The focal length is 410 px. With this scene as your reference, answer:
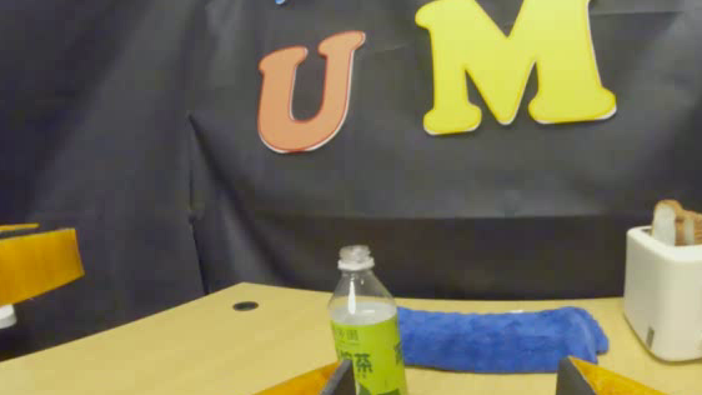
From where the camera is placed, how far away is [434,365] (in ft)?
1.558

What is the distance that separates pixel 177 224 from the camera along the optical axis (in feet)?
3.614

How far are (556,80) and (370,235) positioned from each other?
1.602 ft

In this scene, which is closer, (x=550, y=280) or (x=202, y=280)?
(x=550, y=280)

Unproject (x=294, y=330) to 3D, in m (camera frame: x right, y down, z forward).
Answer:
(-0.108, 0.257, 0.659)

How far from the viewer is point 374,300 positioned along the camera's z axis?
33.2 centimetres

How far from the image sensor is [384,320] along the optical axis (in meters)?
0.328

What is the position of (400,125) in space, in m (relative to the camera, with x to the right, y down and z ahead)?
(0.093, -0.158, 0.765)

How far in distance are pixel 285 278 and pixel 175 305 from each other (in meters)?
0.397

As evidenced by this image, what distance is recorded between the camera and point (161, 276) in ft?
3.436

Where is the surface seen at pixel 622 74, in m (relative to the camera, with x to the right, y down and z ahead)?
(0.425, -0.231, 0.508)

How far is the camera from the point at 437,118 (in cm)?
72.1

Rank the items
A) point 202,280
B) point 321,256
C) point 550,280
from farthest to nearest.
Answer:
point 202,280
point 321,256
point 550,280

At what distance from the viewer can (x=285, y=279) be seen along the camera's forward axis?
38.09 inches

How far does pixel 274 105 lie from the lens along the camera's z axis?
976 mm

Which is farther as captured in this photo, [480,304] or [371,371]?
[480,304]

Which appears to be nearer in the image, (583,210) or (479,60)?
(583,210)

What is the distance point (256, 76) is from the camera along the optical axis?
1025 millimetres

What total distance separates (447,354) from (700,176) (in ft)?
1.624

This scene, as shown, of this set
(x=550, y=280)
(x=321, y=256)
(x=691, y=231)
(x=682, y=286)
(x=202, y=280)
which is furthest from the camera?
(x=202, y=280)

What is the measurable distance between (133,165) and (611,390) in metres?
1.192

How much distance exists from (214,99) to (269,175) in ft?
1.171

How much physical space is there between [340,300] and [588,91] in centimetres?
53.6
